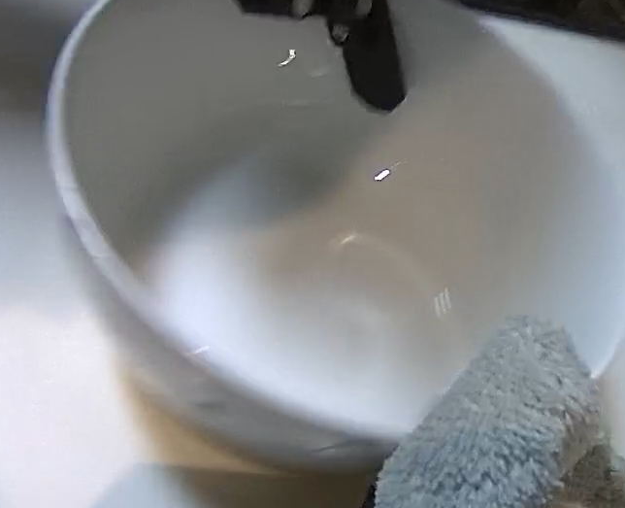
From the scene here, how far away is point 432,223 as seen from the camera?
0.259 m

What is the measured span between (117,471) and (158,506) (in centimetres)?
1.6

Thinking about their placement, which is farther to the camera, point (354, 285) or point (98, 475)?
point (354, 285)

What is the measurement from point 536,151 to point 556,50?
268 mm

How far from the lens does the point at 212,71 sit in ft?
0.791

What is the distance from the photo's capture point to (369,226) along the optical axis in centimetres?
26.9

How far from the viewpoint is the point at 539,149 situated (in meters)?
0.223

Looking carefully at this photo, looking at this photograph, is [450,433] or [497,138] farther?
[497,138]

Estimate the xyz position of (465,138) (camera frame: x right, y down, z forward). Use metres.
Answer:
(0.054, -0.042, 0.250)

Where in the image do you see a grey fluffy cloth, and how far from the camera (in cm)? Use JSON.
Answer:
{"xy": [485, 449], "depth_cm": 10.3}

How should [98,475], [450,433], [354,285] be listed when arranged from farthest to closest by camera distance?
1. [354,285]
2. [98,475]
3. [450,433]

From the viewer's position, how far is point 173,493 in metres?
0.207

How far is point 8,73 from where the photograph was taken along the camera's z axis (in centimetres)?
28.9

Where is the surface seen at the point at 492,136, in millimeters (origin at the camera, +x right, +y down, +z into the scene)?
(61, -41, 241)

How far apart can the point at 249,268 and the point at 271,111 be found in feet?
0.190

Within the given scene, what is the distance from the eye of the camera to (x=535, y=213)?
22.1 centimetres

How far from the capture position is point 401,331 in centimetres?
24.6

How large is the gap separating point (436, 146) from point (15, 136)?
166mm

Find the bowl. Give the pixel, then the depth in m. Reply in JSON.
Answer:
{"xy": [320, 245], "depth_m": 0.264}
